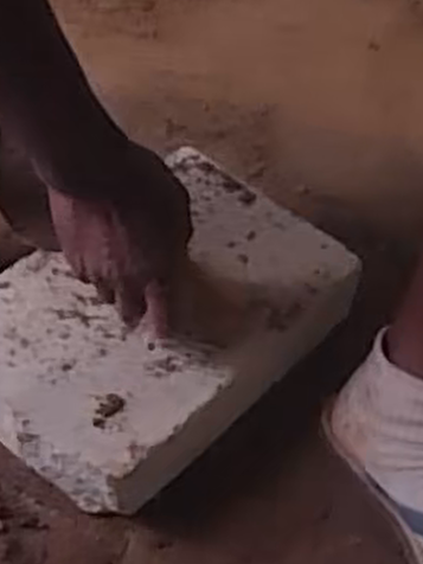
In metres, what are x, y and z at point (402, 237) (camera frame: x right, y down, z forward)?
(0.185, -0.040, 0.933)

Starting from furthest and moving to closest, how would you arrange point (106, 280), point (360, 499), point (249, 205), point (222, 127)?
point (222, 127) → point (249, 205) → point (360, 499) → point (106, 280)

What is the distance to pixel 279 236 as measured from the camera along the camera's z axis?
31.02 inches

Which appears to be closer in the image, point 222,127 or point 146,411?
point 146,411

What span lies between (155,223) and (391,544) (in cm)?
30.3

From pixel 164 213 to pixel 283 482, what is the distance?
24.5cm

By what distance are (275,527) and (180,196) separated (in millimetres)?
262

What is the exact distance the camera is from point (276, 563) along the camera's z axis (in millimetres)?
676

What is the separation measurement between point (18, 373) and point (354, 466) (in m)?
0.268

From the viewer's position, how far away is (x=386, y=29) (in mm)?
1182

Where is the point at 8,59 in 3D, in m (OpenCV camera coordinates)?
(-0.102, -0.110, 0.484)

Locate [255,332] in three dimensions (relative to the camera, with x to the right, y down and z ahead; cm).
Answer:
(3.4, 4.0, 72.4)

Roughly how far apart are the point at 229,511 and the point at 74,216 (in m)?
0.264

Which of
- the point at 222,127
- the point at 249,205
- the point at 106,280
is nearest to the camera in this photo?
the point at 106,280

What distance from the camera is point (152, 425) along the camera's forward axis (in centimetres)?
64.2

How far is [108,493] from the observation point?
0.623 meters

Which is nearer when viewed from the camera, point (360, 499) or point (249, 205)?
point (360, 499)

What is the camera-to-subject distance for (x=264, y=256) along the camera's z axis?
2.546 ft

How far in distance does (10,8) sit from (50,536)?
36.9 centimetres

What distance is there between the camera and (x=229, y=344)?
712mm

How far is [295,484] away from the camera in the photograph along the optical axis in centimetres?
73.5

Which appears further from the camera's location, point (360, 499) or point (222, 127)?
point (222, 127)

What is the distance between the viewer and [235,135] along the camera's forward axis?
1012 millimetres
